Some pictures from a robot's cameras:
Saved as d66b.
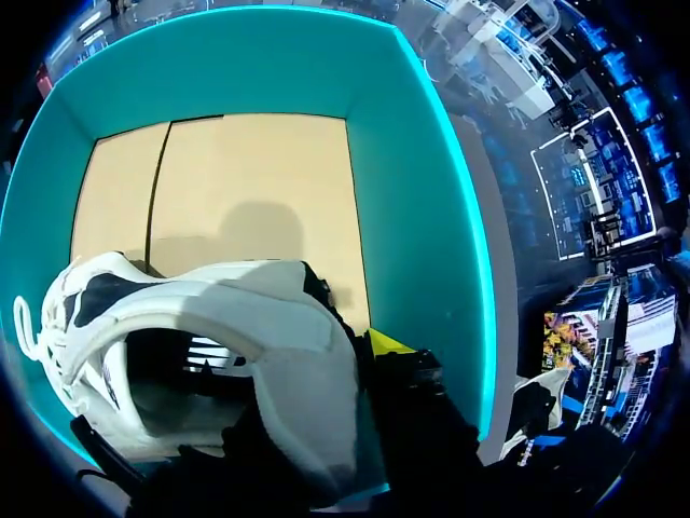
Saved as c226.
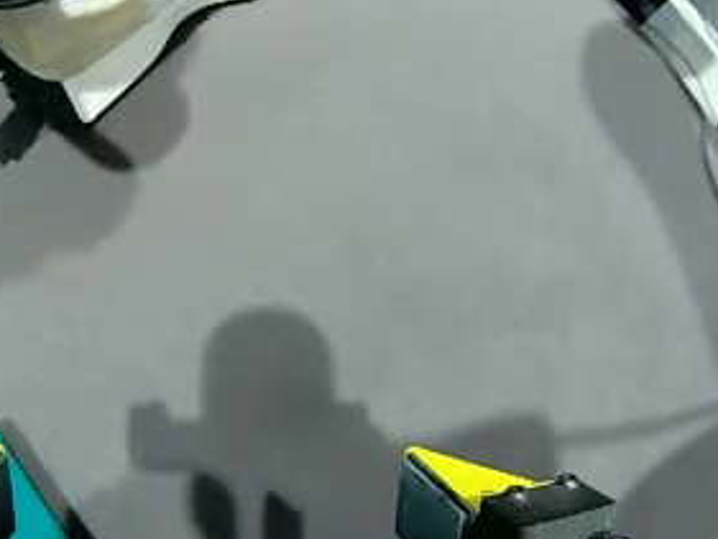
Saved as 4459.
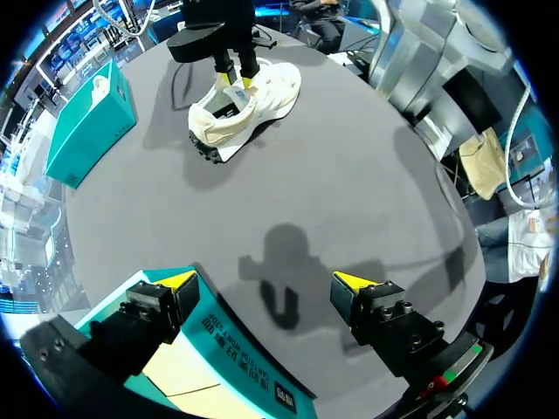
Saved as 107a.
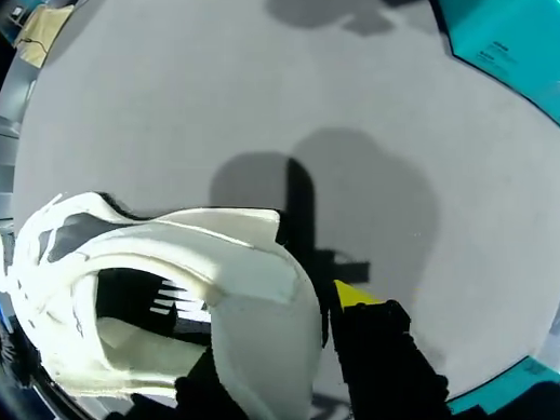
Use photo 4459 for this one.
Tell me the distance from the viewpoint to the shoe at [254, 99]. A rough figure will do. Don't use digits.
eleven inches
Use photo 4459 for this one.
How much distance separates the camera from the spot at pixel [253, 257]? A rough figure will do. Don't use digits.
eleven inches
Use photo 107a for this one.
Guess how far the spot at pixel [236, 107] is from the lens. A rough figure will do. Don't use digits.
six inches
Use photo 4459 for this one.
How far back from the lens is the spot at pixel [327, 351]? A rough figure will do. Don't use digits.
ten inches
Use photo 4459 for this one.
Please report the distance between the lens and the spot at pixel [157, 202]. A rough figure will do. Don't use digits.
twelve inches
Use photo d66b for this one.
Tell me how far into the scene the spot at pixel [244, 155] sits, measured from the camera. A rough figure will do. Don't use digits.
eight inches
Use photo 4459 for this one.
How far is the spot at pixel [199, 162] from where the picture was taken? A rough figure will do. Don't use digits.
thirteen inches
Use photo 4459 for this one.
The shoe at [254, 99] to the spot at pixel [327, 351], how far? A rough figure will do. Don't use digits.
eighteen inches
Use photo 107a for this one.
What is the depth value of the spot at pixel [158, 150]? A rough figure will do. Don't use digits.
six inches
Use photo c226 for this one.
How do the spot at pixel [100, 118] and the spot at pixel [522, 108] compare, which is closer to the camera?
the spot at pixel [100, 118]
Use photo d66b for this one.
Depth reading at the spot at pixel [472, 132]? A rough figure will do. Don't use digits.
fourteen inches
